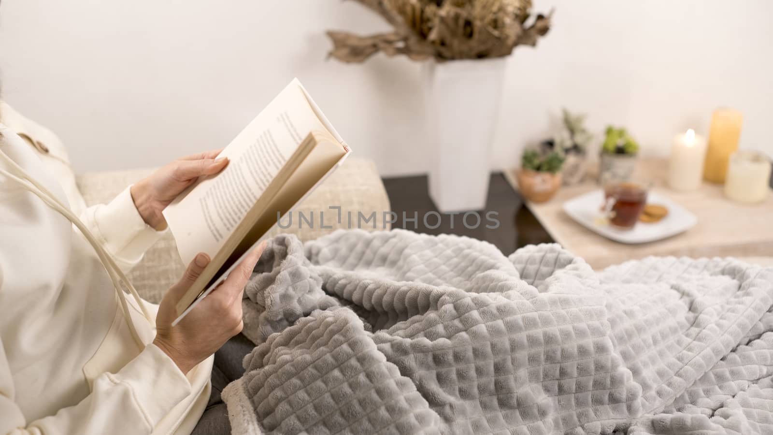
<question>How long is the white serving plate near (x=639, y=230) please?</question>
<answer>About 0.7 feet</answer>
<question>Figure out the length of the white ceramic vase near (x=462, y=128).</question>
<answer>About 0.9 feet</answer>
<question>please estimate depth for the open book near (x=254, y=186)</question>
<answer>About 2.7 feet</answer>
